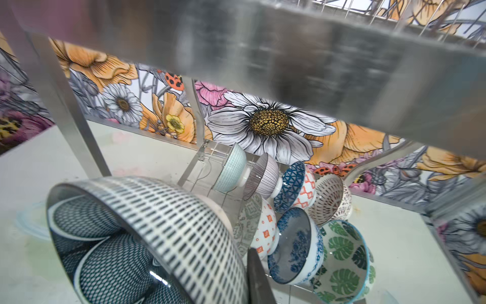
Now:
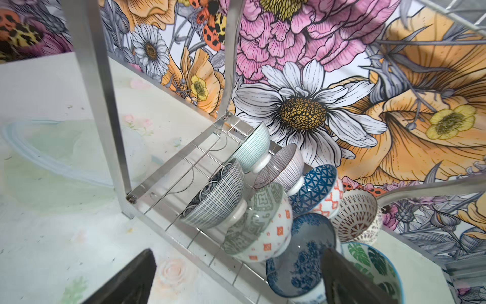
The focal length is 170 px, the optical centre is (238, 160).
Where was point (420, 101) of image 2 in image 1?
hidden
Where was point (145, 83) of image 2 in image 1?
[125, 133]
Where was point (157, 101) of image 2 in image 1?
[140, 148]
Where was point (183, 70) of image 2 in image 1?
[156, 112]
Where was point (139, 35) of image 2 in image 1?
[109, 94]
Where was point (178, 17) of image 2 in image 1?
[140, 71]
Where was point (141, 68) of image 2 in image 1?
[118, 120]
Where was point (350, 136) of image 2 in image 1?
[313, 129]
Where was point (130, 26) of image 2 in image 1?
[99, 88]
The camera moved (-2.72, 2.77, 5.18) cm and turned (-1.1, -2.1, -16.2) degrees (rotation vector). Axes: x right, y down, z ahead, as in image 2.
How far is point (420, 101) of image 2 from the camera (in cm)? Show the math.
In image 1: hidden, so can't triangulate
Depth by eye ≈ 30.9 cm
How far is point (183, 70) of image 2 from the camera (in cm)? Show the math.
In image 1: (156, 112)
Lens distortion: small, but non-square pixels can throw off triangulation
Depth by eye ≈ 47.8 cm
